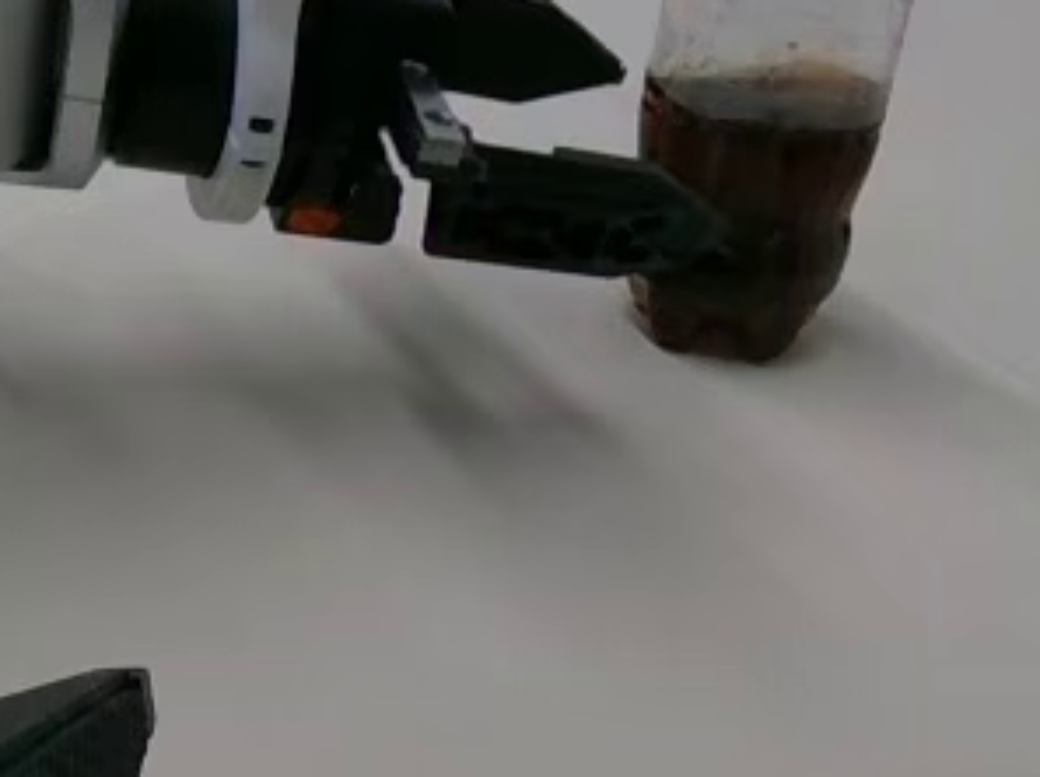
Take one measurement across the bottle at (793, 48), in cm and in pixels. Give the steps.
Actual size ≈ 6.1 cm
Endpoints: (662, 22), (893, 68)
Size in the image = √((893 - 662)² + (68 - 22)²) = 236 px
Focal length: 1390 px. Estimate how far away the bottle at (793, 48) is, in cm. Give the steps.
Depth = focal length × actual size / size in the image = 1390 × 6.1 / 236 = 35.9 cm
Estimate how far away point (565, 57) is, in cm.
34.1
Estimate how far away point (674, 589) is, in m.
0.314
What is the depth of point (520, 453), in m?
0.350
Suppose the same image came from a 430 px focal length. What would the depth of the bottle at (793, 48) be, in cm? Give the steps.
Depth = focal length × actual size / size in the image = 430 × 6.1 / 236 = 11.1 cm
